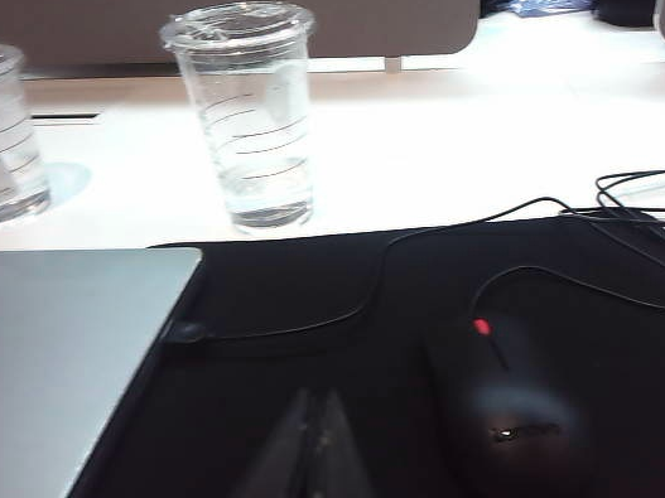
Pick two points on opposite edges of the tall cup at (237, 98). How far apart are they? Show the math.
True size ≈ 15.6 cm
Opposite edges: (237, 3), (237, 227)
Size in pixels = 227 − 3 = 224 px
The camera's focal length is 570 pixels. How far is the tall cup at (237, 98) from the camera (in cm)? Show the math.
Depth = focal length × true size / size in pixels = 570 × 15.6 / 224 = 39.7 cm
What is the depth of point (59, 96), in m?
0.708
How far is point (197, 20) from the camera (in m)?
0.355
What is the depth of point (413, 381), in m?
0.284
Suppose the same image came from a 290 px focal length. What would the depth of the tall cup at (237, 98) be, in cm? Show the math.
Depth = focal length × true size / size in pixels = 290 × 15.6 / 224 = 20.2 cm
